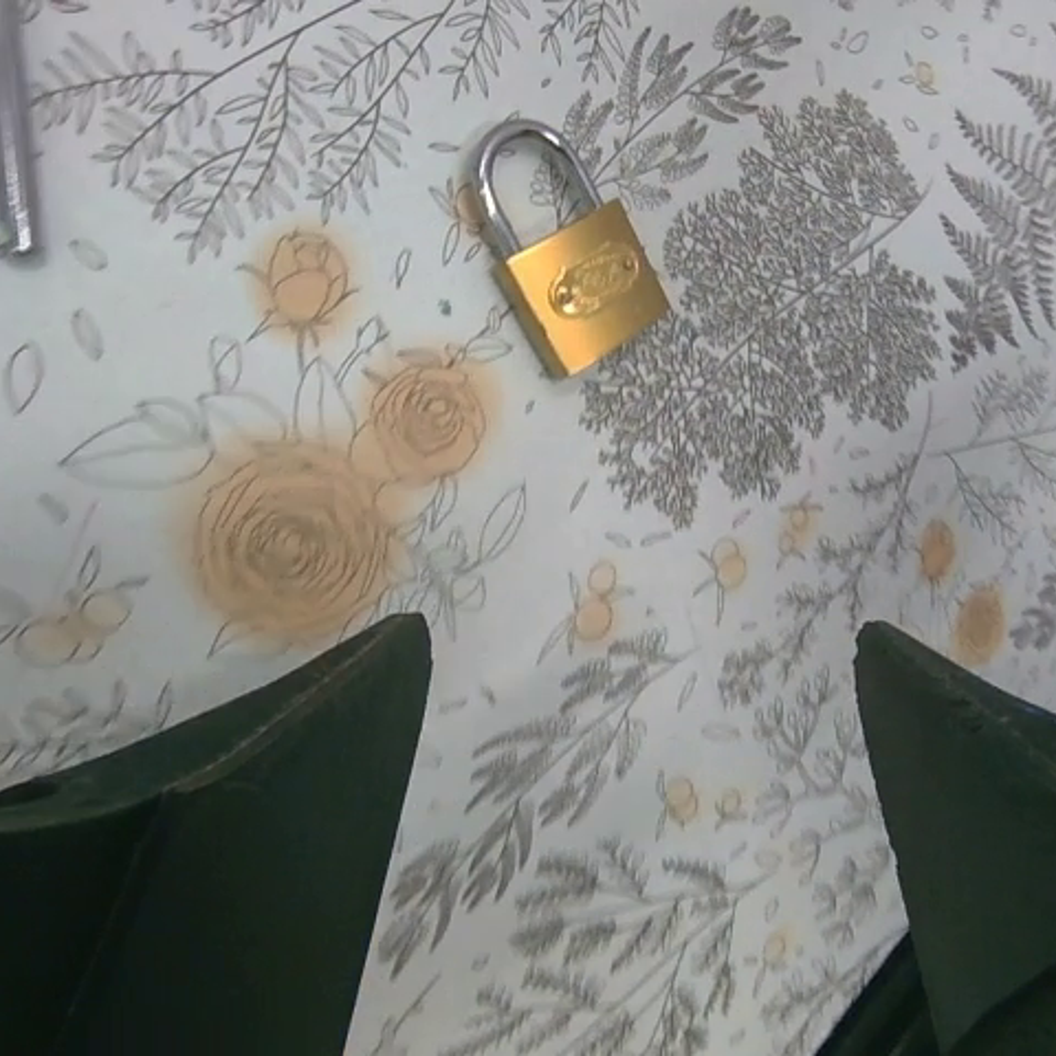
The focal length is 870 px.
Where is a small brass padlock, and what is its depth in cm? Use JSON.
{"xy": [584, 287], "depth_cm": 20.7}
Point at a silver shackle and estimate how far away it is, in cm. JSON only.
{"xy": [500, 236], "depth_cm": 20.5}
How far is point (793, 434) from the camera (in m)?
0.263
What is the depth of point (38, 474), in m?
0.160
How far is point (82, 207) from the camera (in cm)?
16.1
